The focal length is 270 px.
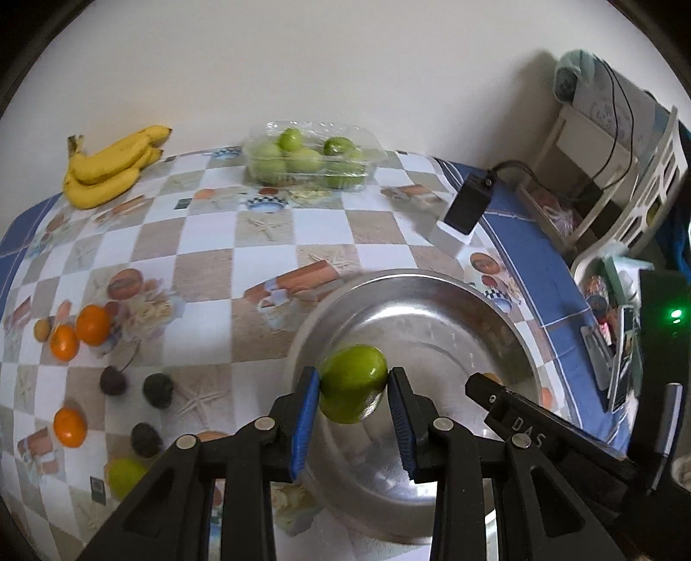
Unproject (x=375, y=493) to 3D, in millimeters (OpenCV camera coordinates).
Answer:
(19, 144, 163)

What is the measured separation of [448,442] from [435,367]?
172 mm

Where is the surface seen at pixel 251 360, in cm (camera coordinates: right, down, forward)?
(-8.1, 4.6, 20.4)

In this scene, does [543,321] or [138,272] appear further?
[543,321]

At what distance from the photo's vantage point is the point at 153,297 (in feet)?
0.69

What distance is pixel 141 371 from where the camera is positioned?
173 millimetres

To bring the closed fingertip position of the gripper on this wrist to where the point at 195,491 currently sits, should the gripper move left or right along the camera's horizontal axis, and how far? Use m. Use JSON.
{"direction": "left", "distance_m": 0.040}

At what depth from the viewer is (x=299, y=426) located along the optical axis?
78 millimetres

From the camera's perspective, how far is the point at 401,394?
9.5 centimetres

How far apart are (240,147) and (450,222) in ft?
1.20

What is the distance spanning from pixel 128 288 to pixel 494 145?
2.317ft

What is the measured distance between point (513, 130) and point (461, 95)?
0.17 meters

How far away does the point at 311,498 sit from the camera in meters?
0.15

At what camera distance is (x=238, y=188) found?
1.016ft

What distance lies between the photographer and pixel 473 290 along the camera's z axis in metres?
0.25

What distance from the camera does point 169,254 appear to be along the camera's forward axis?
9.31 inches

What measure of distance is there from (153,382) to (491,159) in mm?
712

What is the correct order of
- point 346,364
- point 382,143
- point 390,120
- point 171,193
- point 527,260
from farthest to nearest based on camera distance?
point 382,143 > point 390,120 > point 527,260 > point 171,193 > point 346,364

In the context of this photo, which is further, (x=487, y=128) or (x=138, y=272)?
(x=487, y=128)

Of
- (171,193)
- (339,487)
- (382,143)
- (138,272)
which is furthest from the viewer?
(382,143)

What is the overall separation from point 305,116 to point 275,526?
53.5 cm

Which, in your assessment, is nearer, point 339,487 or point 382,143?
point 339,487

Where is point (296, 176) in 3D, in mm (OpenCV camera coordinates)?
(-69, -166, 311)

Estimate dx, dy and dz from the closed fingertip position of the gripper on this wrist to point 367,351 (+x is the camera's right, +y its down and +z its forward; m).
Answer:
(0.008, -0.013, -0.009)

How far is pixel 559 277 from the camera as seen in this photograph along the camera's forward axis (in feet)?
1.19

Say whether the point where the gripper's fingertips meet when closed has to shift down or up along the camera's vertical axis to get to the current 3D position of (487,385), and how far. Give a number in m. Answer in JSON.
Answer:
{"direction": "down", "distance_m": 0.019}

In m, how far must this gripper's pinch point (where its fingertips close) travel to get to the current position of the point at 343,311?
0.10
